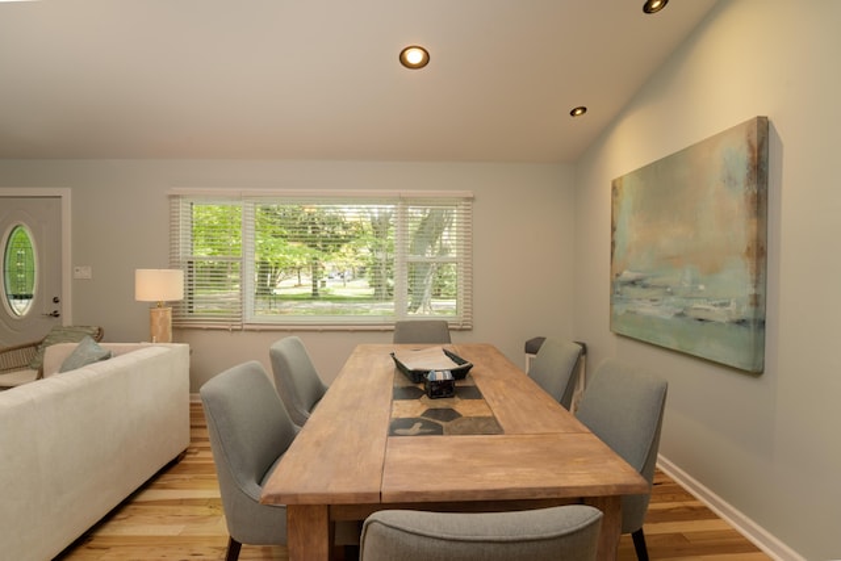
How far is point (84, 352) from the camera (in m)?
2.272
